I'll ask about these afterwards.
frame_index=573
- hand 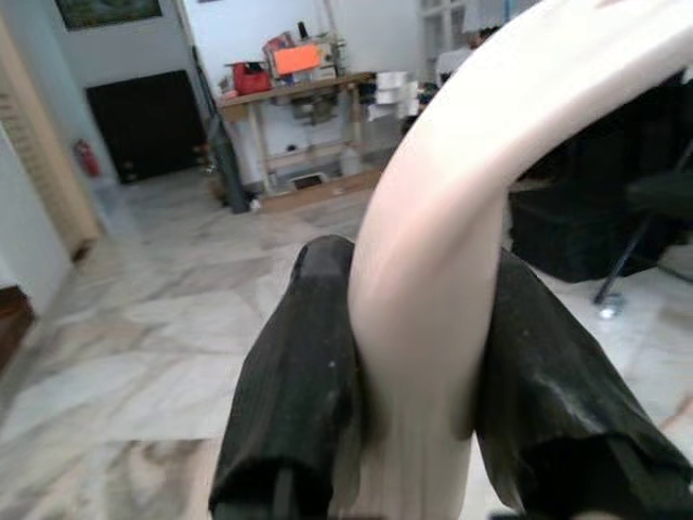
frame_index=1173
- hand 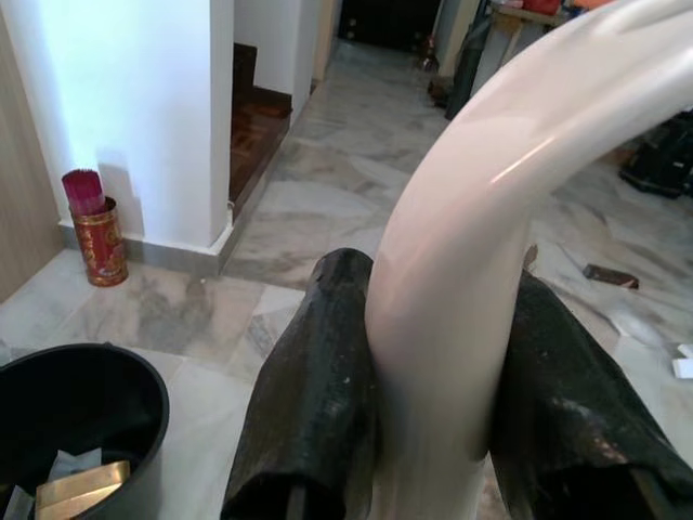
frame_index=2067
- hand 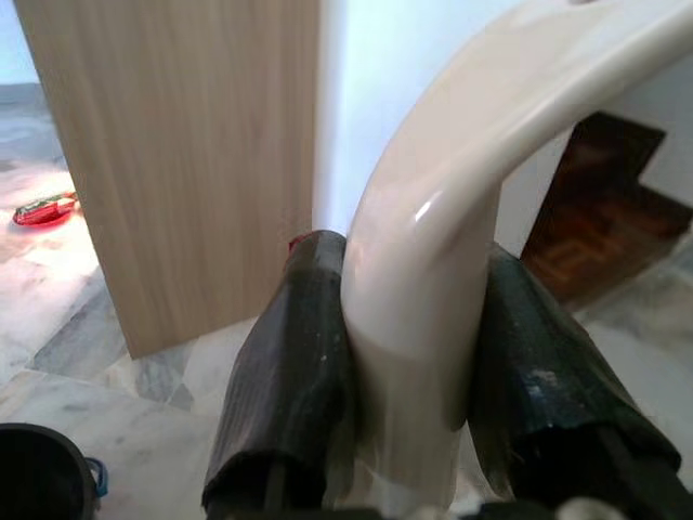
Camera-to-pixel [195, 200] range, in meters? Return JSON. {"result_m": 0.845}
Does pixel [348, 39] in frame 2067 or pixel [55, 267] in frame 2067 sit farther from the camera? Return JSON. {"result": "pixel [55, 267] in frame 2067"}
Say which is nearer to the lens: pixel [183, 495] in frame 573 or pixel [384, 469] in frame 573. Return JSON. {"result": "pixel [384, 469] in frame 573"}
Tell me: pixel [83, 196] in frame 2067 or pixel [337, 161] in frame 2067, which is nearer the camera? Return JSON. {"result": "pixel [83, 196] in frame 2067"}
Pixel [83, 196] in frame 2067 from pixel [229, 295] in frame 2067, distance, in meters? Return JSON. {"result_m": 0.374}
